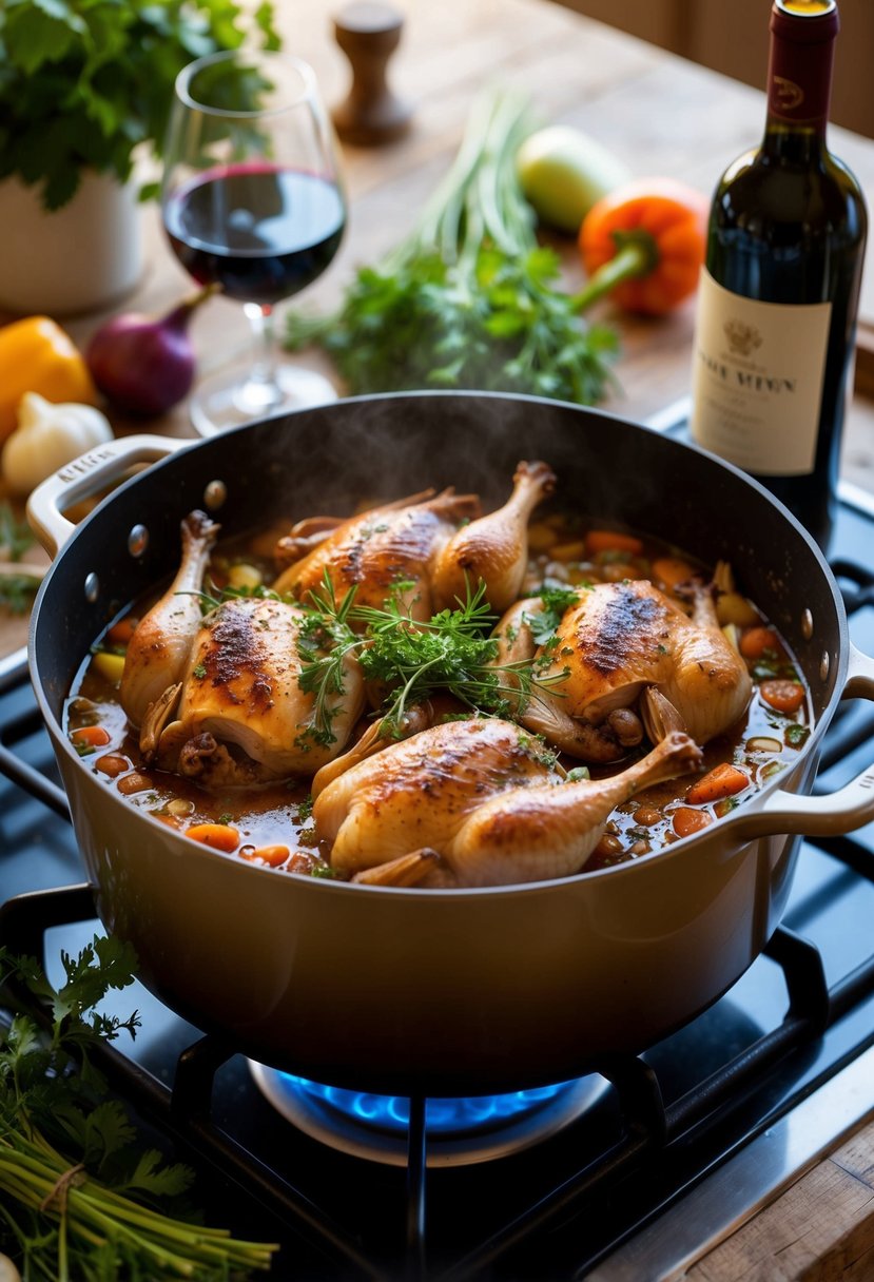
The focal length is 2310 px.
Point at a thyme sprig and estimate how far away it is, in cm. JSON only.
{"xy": [411, 657], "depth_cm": 91.6}
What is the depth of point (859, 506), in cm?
113.4
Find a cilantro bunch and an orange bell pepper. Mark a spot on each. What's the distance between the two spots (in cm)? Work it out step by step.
Cilantro bunch: at (467, 289), depth ≈ 120.6 cm
Orange bell pepper: at (643, 245), depth ≈ 124.0 cm
Gap across the image ≈ 10.0 cm
Depth gap = 124.0 - 120.6 = 3.4 cm
Total distance = √(gap across the image² + depth gap²) = √(10.0² + 3.4²) = 10.6 cm
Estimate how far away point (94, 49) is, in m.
1.17
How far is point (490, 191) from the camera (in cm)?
129.3
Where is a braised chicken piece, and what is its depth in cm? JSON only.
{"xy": [474, 807], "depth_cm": 85.3}
